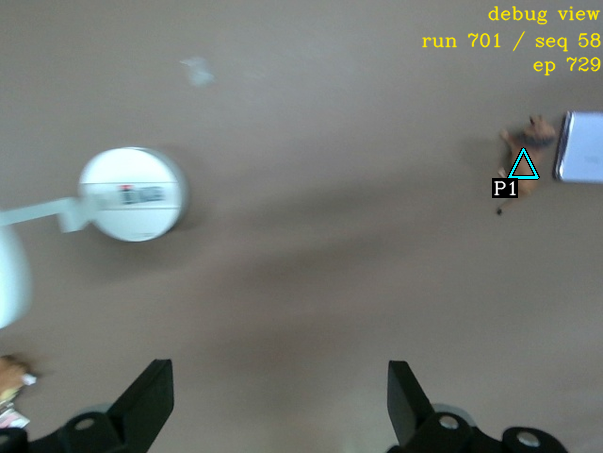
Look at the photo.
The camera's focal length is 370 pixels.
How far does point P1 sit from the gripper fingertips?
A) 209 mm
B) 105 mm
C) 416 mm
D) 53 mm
C
